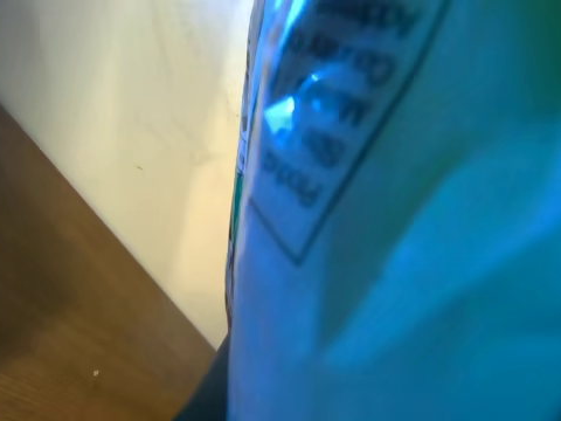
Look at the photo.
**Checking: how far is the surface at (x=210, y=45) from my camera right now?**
0.187 metres

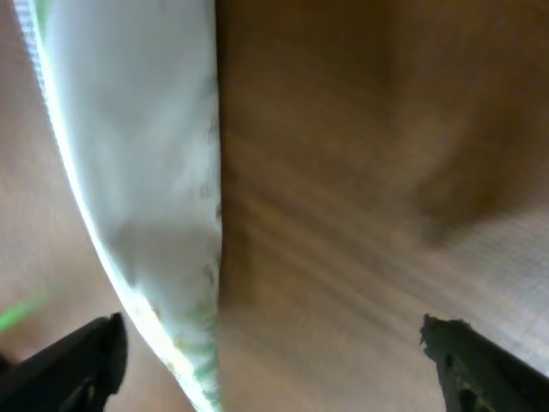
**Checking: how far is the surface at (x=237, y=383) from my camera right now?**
0.191 metres

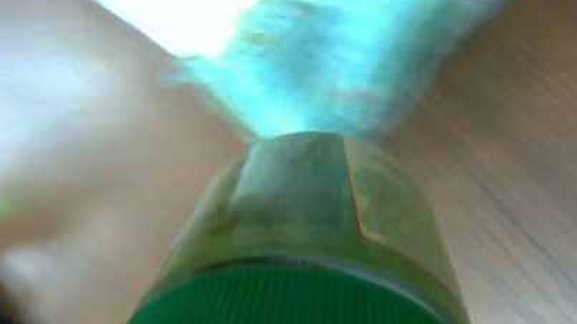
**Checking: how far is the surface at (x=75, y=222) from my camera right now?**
0.309 metres

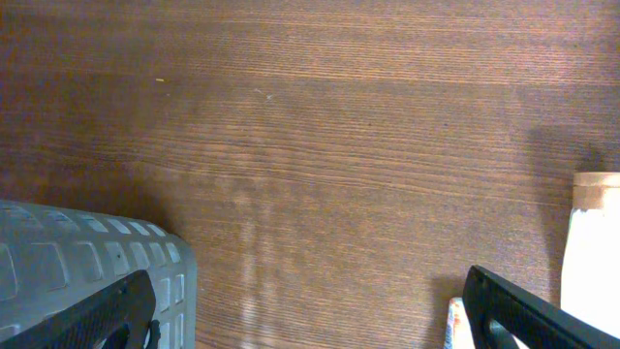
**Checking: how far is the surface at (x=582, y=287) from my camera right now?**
0.247 metres

